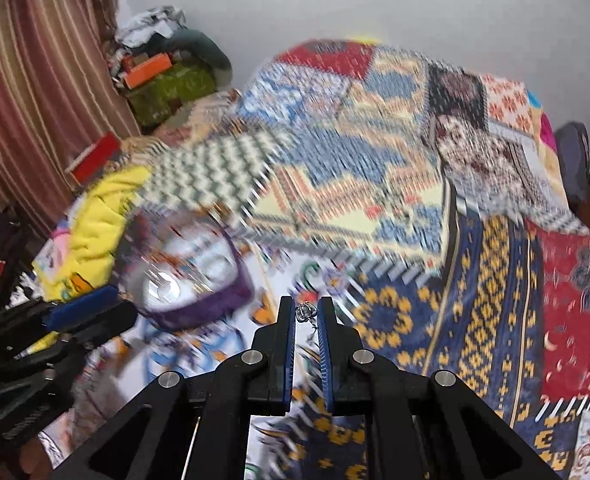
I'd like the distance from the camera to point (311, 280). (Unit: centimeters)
19.7
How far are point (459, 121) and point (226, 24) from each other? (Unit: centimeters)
148.5
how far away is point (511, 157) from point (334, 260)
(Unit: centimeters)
45.5
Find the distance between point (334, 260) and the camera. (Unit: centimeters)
19.2
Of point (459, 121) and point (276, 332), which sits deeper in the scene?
point (459, 121)
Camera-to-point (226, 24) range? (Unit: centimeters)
115.9
